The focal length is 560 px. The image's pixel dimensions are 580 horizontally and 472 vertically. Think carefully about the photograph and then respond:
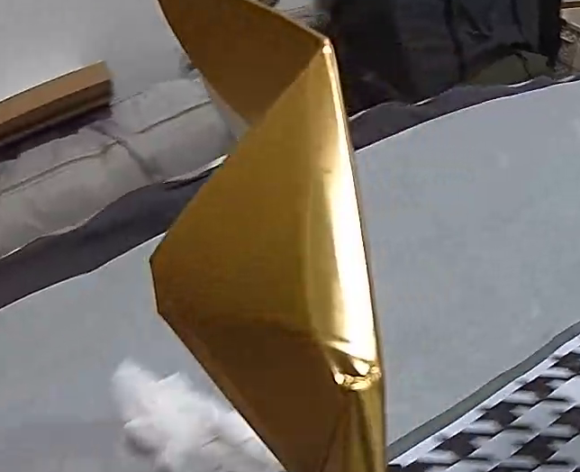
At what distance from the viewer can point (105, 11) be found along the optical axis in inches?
42.00

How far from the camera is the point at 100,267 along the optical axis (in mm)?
447

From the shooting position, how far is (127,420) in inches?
12.24

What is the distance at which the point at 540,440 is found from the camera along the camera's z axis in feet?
0.986

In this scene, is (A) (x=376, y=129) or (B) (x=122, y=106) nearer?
(A) (x=376, y=129)

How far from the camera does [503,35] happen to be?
1.226 meters

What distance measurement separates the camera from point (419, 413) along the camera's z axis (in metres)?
0.328

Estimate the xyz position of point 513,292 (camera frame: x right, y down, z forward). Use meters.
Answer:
(0.172, 0.040, 0.402)

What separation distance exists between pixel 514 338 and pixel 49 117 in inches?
32.04

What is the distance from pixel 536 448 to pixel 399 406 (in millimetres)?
92

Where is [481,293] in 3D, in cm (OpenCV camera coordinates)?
(14.5, 4.1, 40.3)

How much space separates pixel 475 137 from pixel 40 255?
432 millimetres

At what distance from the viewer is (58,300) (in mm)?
420

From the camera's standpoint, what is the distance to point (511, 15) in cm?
122.6

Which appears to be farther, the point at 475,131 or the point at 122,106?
the point at 122,106

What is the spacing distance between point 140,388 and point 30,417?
97mm

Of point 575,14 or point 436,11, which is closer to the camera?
point 436,11

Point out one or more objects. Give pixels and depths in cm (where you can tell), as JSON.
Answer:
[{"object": "folded gold paper bag", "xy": [277, 273]}, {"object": "white crumpled tissue", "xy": [185, 422], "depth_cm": 30.8}]
